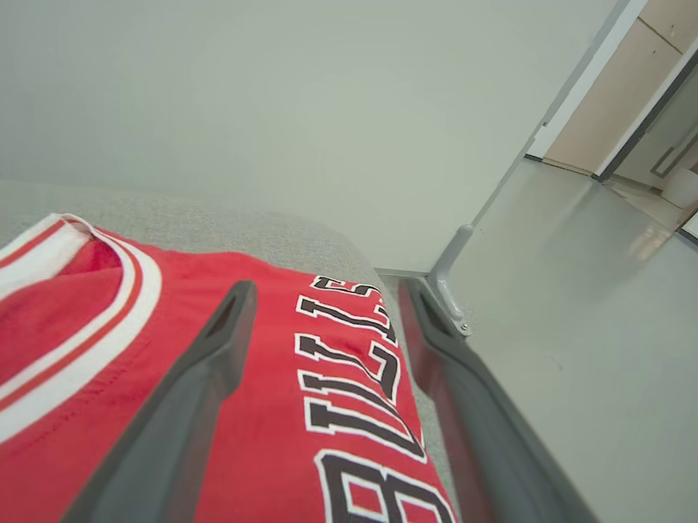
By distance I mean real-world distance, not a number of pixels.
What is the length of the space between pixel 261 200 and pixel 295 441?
0.614 metres

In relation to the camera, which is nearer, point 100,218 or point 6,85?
point 100,218

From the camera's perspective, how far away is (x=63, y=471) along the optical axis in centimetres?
9.3

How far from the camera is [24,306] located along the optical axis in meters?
0.117

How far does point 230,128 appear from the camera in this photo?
0.580 meters

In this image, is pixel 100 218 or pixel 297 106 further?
pixel 297 106

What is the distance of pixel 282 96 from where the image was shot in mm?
578

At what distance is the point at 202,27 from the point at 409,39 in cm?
32.8

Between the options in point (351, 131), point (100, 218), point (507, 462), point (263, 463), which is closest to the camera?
point (507, 462)

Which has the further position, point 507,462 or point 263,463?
point 263,463

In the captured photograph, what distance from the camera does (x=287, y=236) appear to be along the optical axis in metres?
0.353

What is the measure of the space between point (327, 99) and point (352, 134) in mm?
83

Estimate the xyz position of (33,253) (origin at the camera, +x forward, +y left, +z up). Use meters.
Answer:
(0.139, 0.136, 0.003)

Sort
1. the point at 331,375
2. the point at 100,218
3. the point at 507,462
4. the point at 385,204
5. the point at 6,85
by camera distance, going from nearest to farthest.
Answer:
the point at 507,462 → the point at 331,375 → the point at 100,218 → the point at 6,85 → the point at 385,204

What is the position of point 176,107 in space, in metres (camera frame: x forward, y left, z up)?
(0.529, 0.268, 0.240)

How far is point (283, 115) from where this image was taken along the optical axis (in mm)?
599

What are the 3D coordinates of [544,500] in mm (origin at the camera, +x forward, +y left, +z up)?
(54, -28, -35)

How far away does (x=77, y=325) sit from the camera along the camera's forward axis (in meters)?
0.123

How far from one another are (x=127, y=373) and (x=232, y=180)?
571 millimetres

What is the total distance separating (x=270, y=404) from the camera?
0.128m

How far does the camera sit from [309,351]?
6.21 inches

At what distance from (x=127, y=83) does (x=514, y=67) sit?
670mm

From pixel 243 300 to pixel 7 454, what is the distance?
0.271 ft
